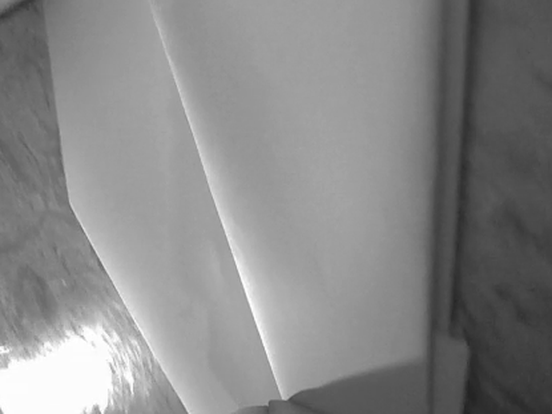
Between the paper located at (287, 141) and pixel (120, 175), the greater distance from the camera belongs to pixel (120, 175).
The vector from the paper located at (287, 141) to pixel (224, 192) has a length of two centimetres.
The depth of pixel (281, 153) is eight centimetres.
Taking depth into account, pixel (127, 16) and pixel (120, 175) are three centimetres apart.
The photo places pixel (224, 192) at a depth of nine centimetres.
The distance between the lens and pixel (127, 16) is ten centimetres.
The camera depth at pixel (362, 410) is eight centimetres.
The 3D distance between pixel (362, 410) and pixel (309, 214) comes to three centimetres.
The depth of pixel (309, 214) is eight centimetres.
